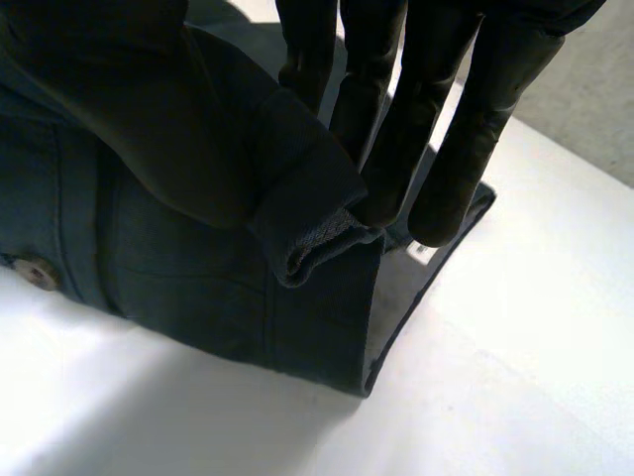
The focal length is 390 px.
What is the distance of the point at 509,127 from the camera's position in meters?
0.593

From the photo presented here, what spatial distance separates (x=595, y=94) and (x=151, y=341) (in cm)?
69.8

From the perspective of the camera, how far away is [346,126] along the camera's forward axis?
0.458 ft

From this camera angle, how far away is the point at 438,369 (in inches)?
8.10

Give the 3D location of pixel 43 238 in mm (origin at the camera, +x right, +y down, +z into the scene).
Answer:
(-103, 1, 147)

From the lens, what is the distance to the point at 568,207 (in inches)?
17.32

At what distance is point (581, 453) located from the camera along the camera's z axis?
0.202 metres

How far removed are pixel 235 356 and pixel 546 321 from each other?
0.223m

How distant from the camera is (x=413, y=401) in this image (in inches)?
7.35

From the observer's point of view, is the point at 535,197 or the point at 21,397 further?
the point at 535,197

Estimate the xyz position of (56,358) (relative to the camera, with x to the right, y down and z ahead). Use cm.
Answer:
(-9.6, 4.6, 14.5)

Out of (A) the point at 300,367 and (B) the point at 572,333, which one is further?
(B) the point at 572,333

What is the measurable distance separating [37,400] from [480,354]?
0.699 ft

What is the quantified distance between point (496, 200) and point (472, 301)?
16.5 cm

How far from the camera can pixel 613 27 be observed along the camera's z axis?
21.36 inches

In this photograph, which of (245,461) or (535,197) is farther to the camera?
(535,197)

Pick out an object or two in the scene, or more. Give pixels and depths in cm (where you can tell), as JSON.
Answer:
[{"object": "small white tag", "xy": [422, 247]}, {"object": "pale button", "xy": [39, 274], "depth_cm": 15.6}]

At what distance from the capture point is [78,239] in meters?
0.145
